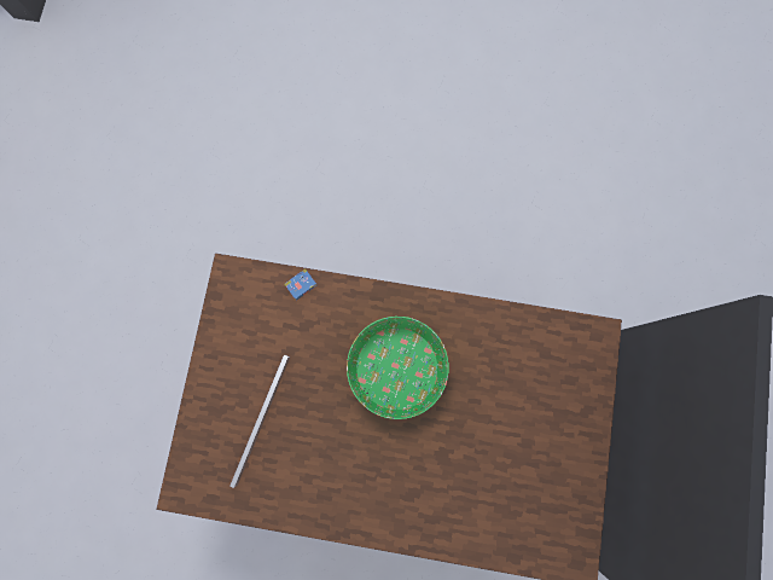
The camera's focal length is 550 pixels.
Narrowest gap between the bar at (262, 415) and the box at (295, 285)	11.5 centimeters
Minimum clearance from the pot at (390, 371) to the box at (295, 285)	14.7 centimeters
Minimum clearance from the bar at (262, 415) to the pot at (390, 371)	12.7 centimeters
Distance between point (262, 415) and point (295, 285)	26.4 centimeters
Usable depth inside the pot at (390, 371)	8.2 centimeters
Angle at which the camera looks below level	80°
